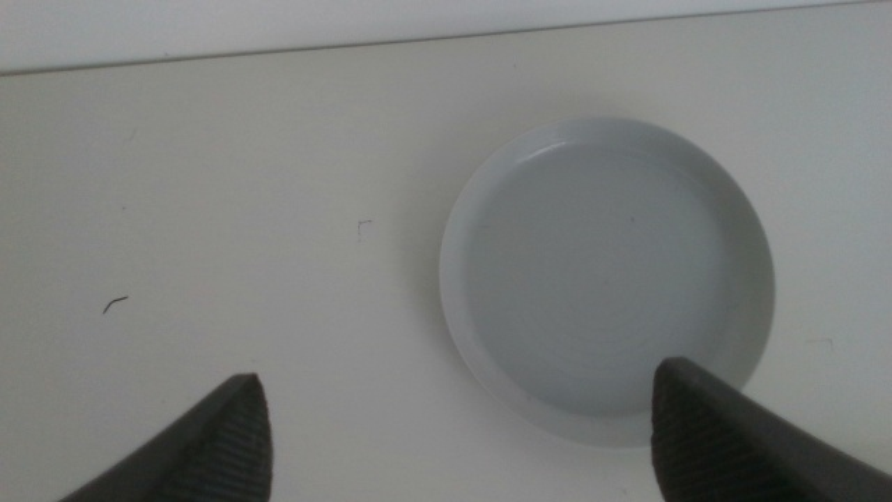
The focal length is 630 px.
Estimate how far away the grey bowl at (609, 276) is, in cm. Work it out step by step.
Real size ~ 19.6 cm
Edges: (465, 363), (743, 194)
Size in pixels = sqrt((743 - 465)**2 + (363 - 194)**2) = 325 px
Distance from the camera = focal length * real size / size in pixels = 630 * 19.6 / 325 = 38.0 cm
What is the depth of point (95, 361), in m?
0.358
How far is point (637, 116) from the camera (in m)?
0.411
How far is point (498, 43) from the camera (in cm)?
41.7
